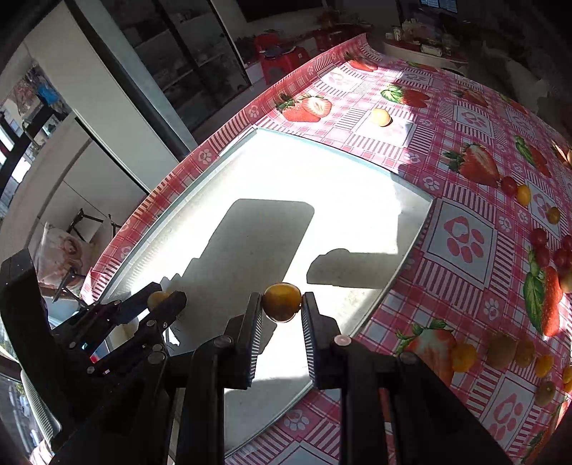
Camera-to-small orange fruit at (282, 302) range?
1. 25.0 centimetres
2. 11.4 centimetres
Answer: 2.
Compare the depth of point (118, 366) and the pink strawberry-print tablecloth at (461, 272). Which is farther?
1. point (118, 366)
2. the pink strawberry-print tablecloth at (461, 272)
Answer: 2.
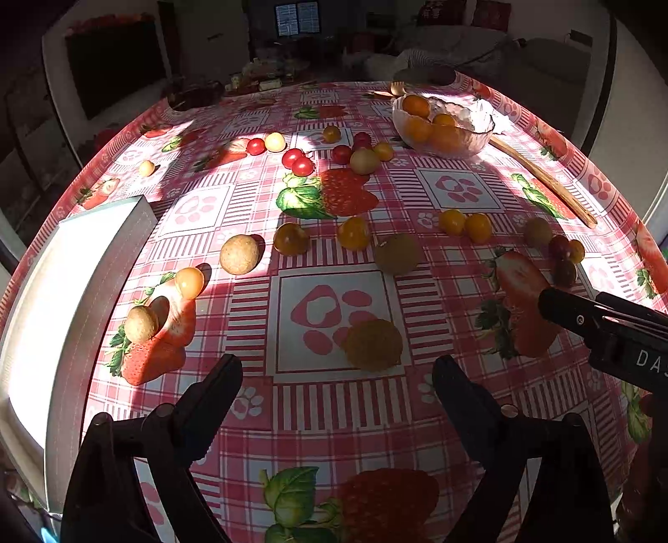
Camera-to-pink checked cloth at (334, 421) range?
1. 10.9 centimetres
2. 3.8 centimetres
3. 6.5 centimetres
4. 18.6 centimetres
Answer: 1.
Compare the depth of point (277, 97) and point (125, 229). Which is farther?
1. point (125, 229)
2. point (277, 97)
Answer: 2.
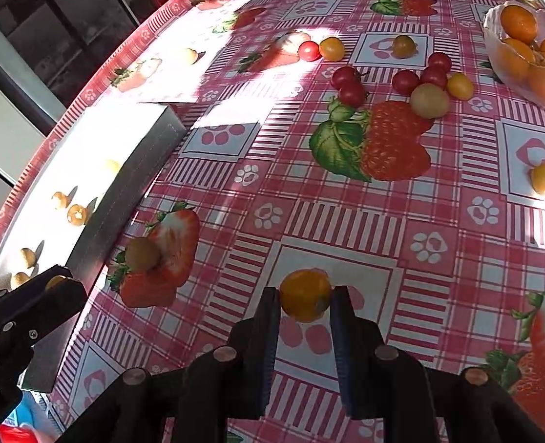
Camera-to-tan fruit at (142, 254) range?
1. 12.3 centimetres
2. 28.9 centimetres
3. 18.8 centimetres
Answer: 3.
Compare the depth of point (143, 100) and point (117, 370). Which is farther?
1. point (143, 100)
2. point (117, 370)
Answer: 1.
